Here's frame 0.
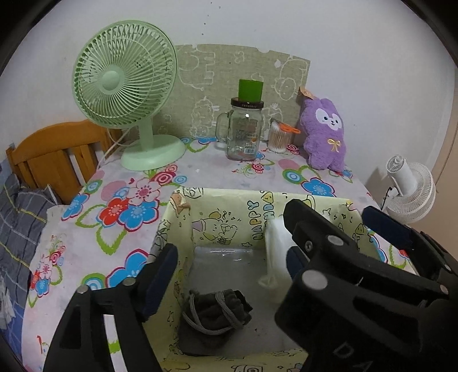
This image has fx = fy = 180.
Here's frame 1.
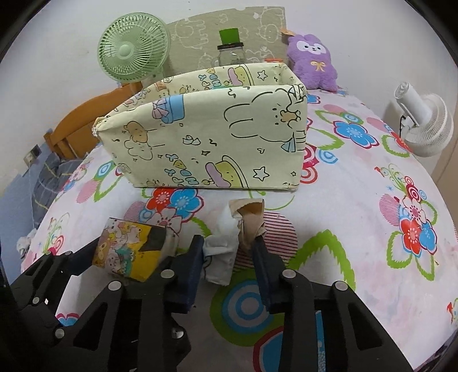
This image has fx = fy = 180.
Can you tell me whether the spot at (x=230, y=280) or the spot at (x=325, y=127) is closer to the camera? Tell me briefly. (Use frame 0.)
Should be the spot at (x=230, y=280).
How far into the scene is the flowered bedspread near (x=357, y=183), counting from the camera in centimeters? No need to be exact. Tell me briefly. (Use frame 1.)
15 centimetres.
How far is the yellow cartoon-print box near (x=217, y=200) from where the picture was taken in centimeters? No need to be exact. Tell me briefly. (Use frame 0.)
Looks like 16 centimetres.
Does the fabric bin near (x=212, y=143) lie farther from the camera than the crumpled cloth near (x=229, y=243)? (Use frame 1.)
yes
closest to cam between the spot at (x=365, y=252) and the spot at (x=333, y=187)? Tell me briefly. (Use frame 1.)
Should be the spot at (x=365, y=252).
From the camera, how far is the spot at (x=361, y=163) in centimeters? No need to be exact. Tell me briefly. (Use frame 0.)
Depth: 57 centimetres.
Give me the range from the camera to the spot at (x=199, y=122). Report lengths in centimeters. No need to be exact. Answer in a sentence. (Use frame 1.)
The spot at (x=199, y=122) sits about 12 centimetres away.
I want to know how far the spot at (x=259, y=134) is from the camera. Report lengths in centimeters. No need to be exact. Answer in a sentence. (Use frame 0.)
It's about 37 centimetres away.
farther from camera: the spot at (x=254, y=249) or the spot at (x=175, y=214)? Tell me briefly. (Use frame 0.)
The spot at (x=254, y=249), I'd say.
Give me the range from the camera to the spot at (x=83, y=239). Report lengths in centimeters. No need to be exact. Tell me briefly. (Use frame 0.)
20 centimetres from the camera.
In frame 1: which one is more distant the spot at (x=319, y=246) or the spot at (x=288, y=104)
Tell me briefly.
Farther: the spot at (x=319, y=246)
